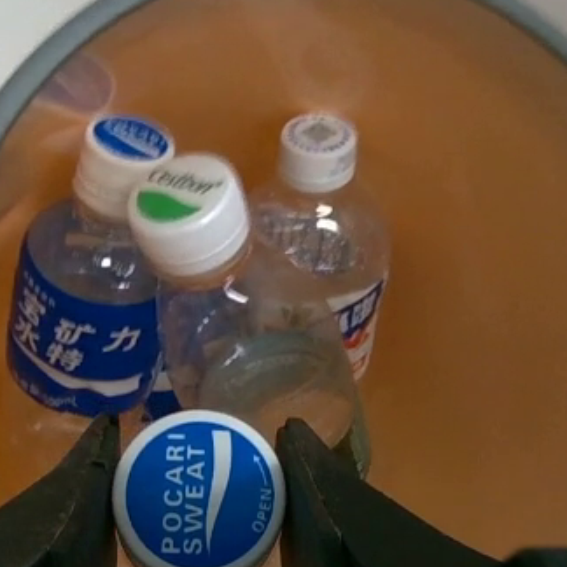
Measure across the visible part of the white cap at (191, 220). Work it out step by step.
Real size ≈ 3.3 cm
Endpoints: (164, 165), (216, 269)
Size in pixels = √((216 - 164)² + (269 - 165)²) = 116 px
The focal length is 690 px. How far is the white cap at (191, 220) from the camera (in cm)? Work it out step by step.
Distance = focal length × real size / size in pixels = 690 × 3.3 / 116 = 19.6 cm
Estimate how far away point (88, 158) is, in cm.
19.8
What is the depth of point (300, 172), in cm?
26.0
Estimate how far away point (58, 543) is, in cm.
8.1
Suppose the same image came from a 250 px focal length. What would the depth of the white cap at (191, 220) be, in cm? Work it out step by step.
Distance = focal length × real size / size in pixels = 250 × 3.3 / 116 = 7.1 cm
